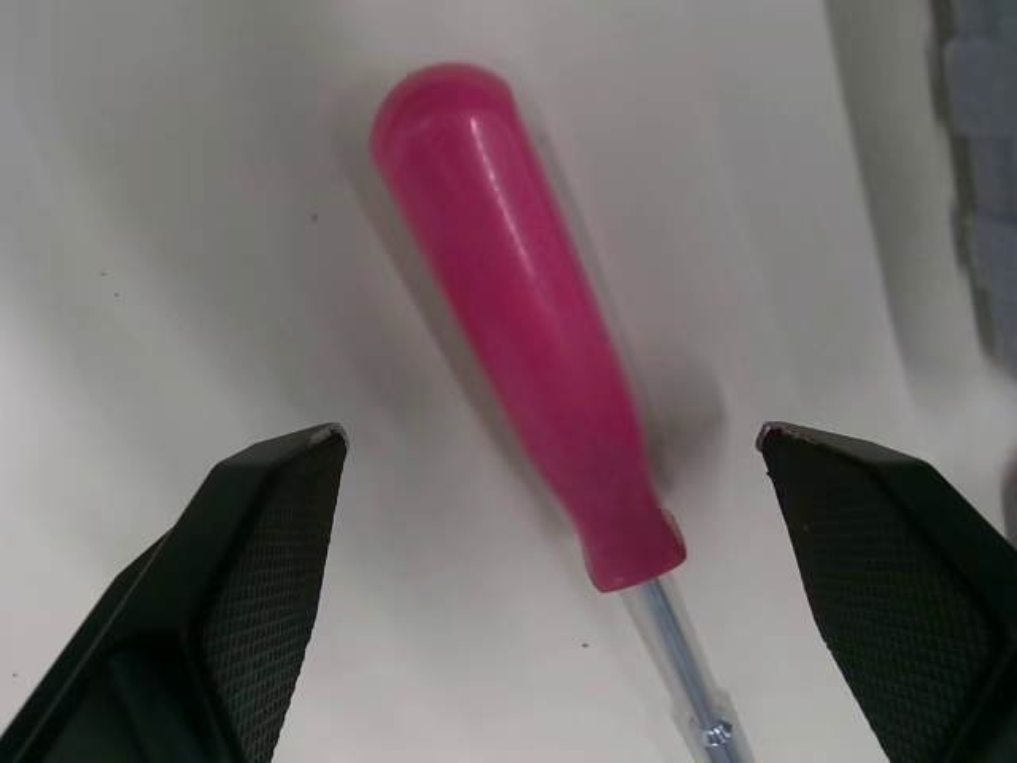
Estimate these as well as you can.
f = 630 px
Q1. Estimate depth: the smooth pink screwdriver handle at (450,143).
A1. 0.077 metres

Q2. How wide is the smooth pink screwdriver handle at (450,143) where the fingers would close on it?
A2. 0.018 metres

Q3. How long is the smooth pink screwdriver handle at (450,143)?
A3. 0.081 metres

